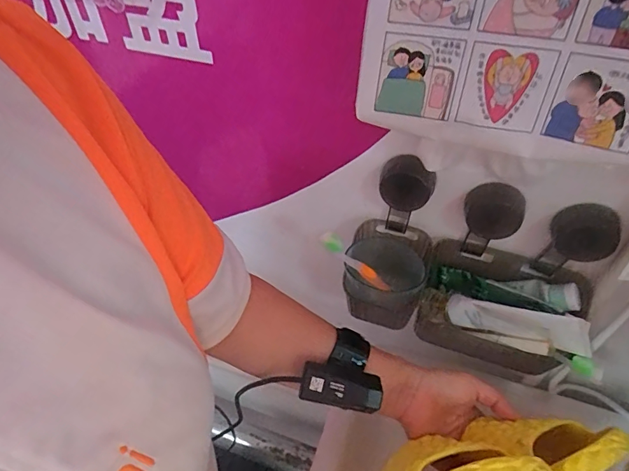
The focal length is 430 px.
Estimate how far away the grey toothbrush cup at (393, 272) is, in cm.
51.3
